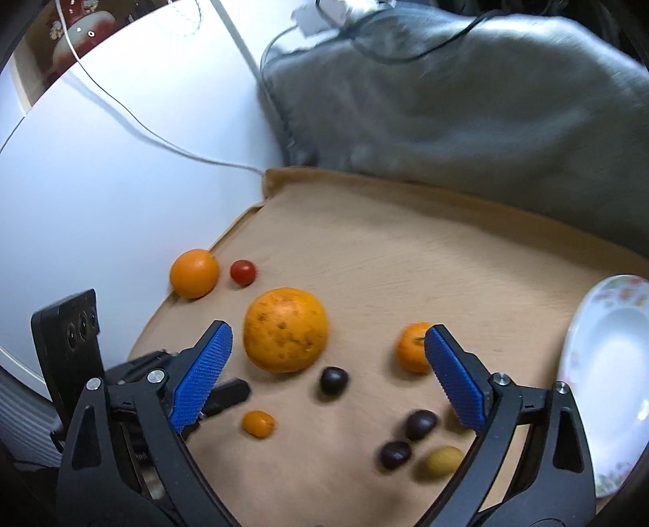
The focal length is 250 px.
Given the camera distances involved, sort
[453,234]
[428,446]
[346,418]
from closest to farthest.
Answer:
[428,446] → [346,418] → [453,234]

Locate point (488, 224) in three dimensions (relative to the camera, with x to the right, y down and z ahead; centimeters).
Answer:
(16.5, -3.2, 21.5)

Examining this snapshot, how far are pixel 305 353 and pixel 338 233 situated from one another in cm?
15.4

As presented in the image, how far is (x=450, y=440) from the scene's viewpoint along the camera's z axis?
0.12 m

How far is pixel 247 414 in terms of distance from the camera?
171 mm

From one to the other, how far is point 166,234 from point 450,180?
1.201 ft

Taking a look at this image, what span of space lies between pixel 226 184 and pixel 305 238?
15.8 cm

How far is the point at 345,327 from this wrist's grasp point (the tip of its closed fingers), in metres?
0.09

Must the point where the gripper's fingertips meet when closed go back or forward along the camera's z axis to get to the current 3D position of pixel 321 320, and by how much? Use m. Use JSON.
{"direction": "forward", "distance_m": 0.060}

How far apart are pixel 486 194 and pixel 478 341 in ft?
0.47

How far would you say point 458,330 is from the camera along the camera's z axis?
175 mm

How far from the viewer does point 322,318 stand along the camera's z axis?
19.0cm

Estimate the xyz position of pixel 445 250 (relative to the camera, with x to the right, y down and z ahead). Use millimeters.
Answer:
(116, -5, 223)

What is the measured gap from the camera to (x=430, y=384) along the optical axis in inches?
6.26

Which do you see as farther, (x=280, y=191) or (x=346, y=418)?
(x=280, y=191)

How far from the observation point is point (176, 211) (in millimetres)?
306

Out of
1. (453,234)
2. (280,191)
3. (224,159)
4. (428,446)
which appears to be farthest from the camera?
(280,191)

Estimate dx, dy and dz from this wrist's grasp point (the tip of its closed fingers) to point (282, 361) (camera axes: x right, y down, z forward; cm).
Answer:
(-3.3, 4.2, 4.4)

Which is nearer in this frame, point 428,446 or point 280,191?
point 428,446

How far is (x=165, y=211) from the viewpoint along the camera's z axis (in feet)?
0.96

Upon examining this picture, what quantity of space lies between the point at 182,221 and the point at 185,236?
0.03 meters

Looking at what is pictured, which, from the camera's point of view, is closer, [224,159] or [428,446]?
[428,446]

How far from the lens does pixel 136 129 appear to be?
22.0cm

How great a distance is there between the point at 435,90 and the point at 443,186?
0.11 meters

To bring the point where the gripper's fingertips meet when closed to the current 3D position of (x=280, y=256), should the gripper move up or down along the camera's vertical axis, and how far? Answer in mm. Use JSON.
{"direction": "up", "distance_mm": 37}

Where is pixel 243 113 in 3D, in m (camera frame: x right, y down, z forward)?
(-0.126, -0.220, 0.326)

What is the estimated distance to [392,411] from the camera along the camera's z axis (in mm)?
157
